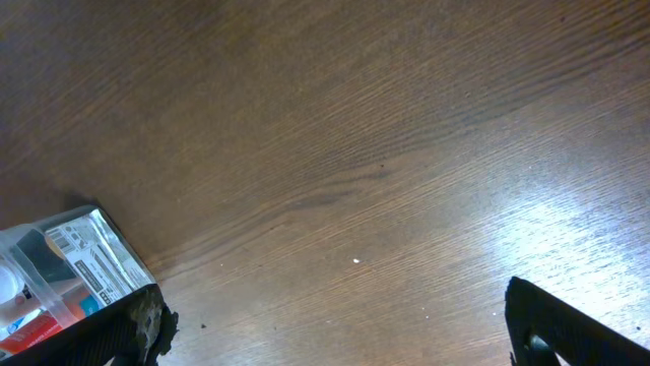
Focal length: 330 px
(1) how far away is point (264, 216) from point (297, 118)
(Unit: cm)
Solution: 9.4cm.
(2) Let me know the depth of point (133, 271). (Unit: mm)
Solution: 324mm.
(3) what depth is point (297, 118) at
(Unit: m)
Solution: 0.275m.
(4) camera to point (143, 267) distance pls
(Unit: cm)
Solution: 33.7cm.
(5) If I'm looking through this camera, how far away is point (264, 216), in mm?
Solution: 303mm.
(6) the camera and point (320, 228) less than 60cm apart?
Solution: Yes.
